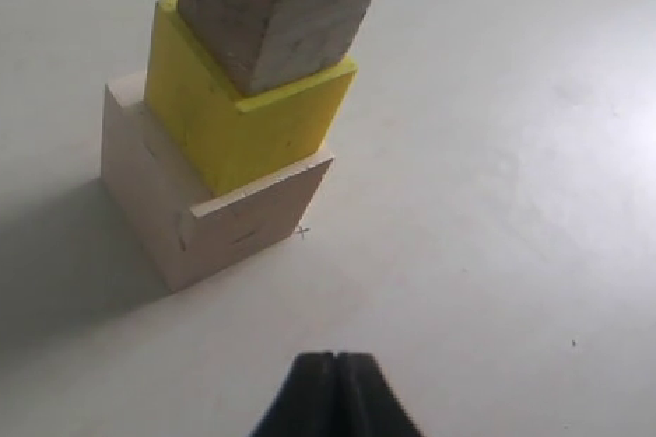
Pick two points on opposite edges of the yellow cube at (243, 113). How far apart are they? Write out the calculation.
Real size ~ 8.0 cm
Edges: (147, 80), (322, 140)
Apparent size = sqrt((322 - 147)**2 + (140 - 80)**2) = 185 px
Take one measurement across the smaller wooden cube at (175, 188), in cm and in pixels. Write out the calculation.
Real size ~ 10.5 cm
Edges: (102, 158), (287, 236)
Apparent size = sqrt((287 - 102)**2 + (236 - 158)**2) = 201 px
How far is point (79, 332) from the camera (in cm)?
33.7
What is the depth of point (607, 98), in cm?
55.2
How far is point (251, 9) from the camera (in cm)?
22.7
